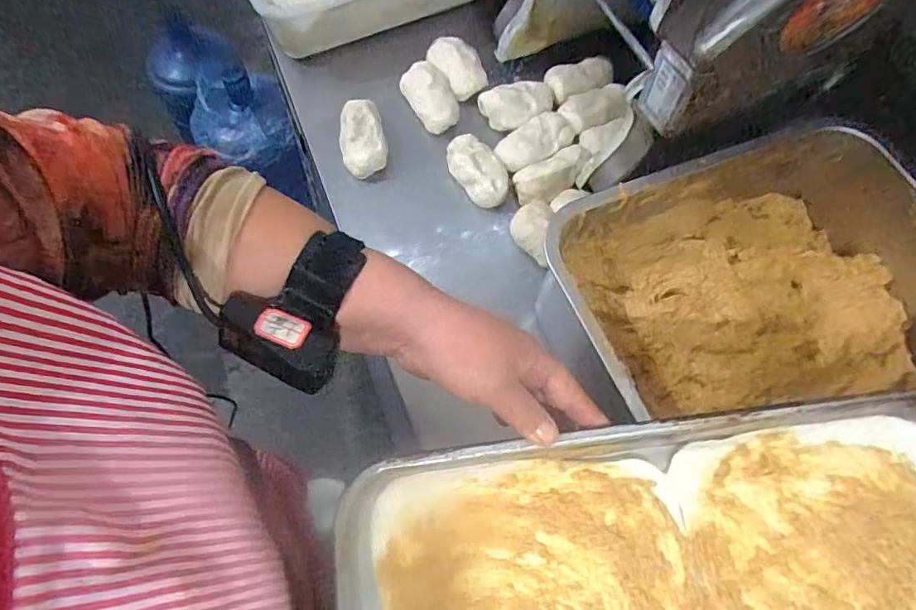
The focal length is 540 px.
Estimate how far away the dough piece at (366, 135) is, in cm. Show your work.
Opposite edges: (350, 99), (368, 179)
True size ≈ 10.1 cm
Size in pixels = √((368 − 350)² + (179 − 99)²) = 82 px
Distance from the camera = focal length × true size / size in pixels = 540 × 10.1 / 82 = 66.5 cm
